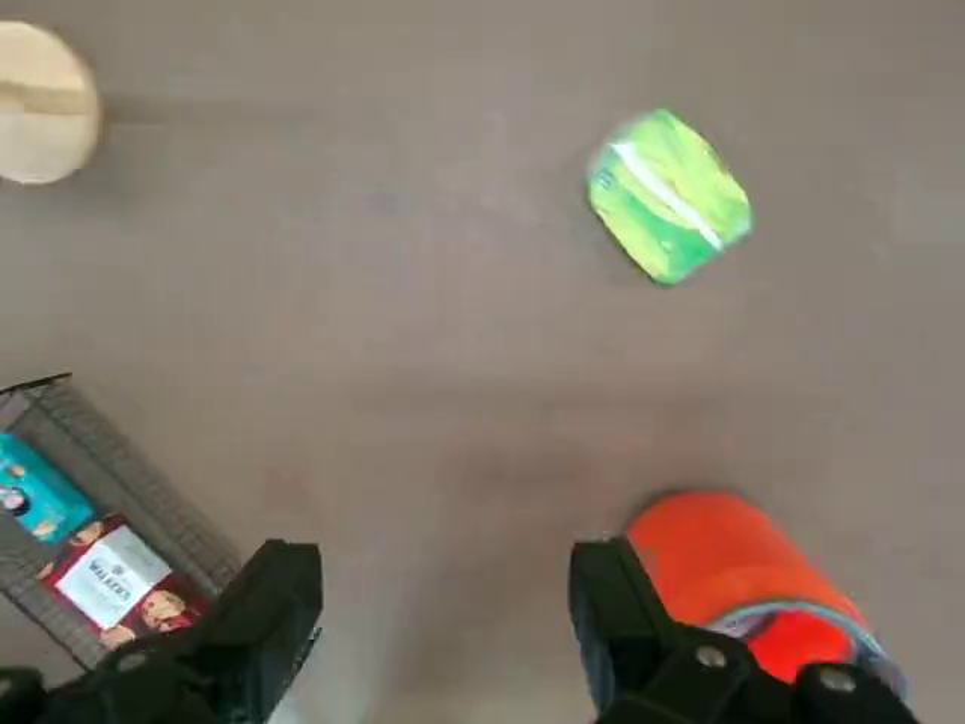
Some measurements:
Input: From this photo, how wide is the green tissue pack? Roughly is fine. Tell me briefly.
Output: Roughly 115 mm.
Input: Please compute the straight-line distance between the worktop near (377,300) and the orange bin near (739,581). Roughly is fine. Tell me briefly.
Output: Close to 410 mm.
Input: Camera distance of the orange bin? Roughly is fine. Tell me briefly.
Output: Depth: 438 mm.
